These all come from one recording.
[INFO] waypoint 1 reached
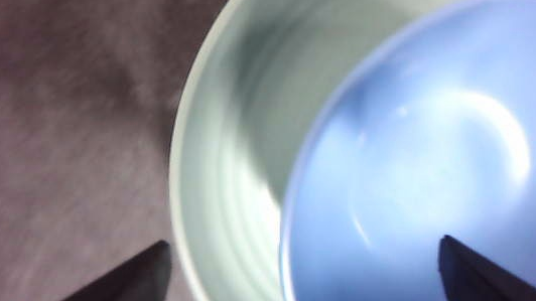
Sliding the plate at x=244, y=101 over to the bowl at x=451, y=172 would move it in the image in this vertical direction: down.
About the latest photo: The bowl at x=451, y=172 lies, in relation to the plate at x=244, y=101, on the right side of it in the image.
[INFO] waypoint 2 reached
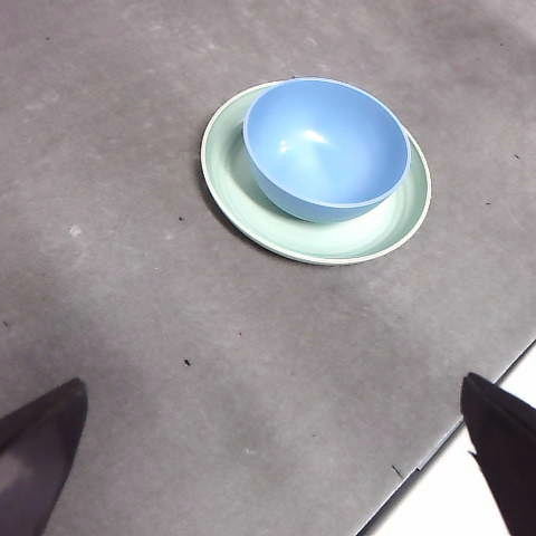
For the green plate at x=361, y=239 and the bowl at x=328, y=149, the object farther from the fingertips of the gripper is the bowl.
